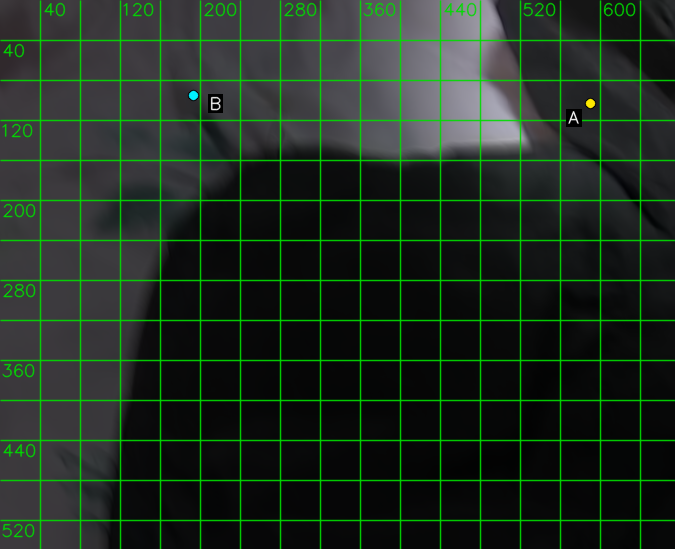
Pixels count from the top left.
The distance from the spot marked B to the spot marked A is 18.0 cm.
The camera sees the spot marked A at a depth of 22.1 cm.
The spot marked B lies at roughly 27.7 cm from the camera.
